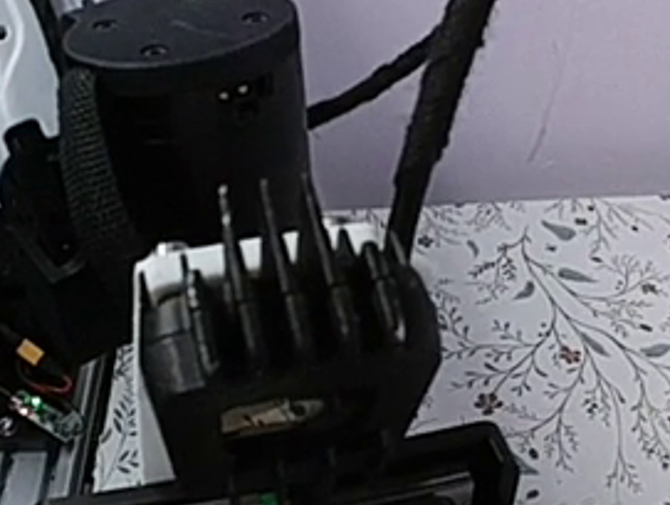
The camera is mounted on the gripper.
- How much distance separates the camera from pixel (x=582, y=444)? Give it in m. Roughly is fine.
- roughly 0.50m
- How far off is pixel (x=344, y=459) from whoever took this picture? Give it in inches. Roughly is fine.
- roughly 5in
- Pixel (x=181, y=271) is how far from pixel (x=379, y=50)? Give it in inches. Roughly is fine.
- roughly 25in
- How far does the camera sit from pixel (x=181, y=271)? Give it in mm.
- roughly 97mm
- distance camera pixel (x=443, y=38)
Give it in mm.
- roughly 123mm
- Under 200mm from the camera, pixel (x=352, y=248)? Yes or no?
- yes
